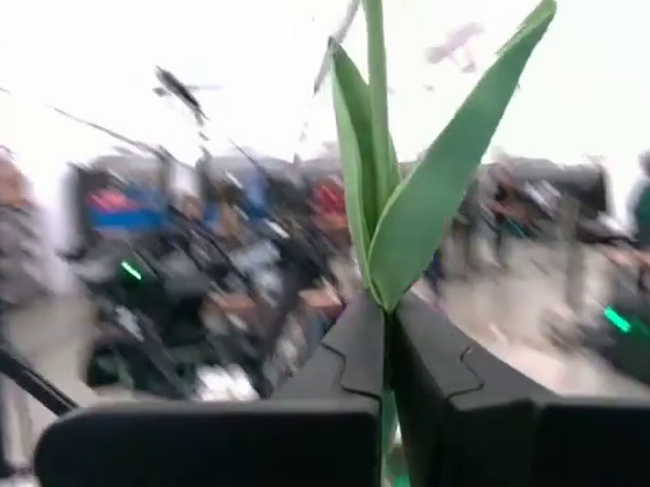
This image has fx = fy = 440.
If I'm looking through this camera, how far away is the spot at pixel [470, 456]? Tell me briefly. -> The spot at pixel [470, 456] appears at a camera distance of 5.6cm.
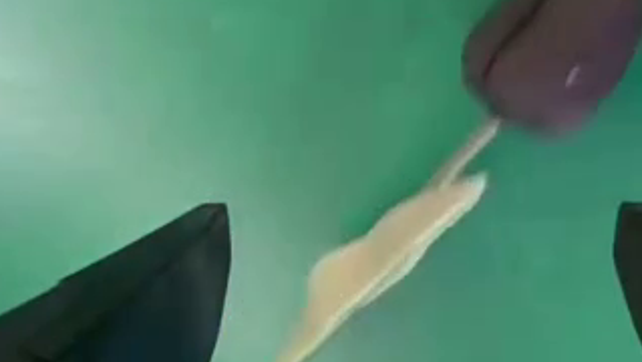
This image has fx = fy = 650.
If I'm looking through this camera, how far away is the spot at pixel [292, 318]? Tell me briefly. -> The spot at pixel [292, 318] appears at a camera distance of 23.3cm.
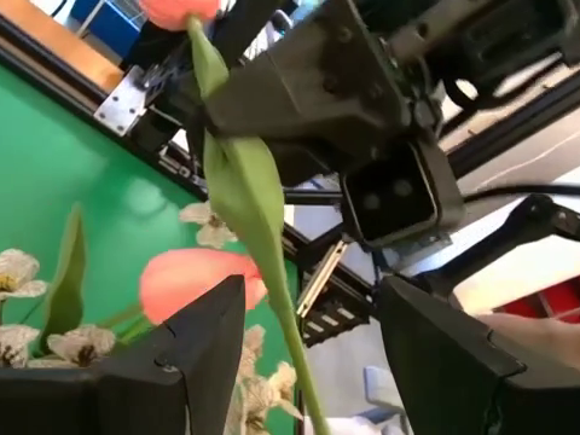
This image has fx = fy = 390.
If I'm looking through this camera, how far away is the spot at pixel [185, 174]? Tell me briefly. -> The spot at pixel [185, 174] appears at a camera distance of 65.1cm.
